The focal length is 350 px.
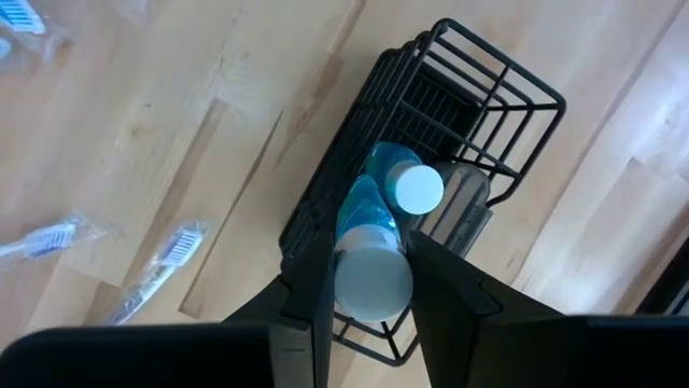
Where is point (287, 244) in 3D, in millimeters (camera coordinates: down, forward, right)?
(36, 238, -37)

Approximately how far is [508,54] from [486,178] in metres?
0.120

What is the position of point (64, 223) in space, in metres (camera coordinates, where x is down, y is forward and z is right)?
(0.023, 0.238, -0.192)

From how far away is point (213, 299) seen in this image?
26.4 centimetres

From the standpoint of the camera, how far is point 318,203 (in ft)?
0.748

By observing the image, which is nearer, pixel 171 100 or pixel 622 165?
pixel 171 100

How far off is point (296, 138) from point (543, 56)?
0.626 ft

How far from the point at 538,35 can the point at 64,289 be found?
0.389 m

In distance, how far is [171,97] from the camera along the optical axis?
230mm

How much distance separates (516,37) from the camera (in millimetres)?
249

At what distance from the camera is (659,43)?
0.861 feet

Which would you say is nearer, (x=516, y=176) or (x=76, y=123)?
(x=516, y=176)

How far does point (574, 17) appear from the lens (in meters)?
0.251

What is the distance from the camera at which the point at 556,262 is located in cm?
29.3

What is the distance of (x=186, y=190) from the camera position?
9.61 inches

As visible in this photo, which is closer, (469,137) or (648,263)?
(469,137)

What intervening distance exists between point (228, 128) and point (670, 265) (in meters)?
0.389

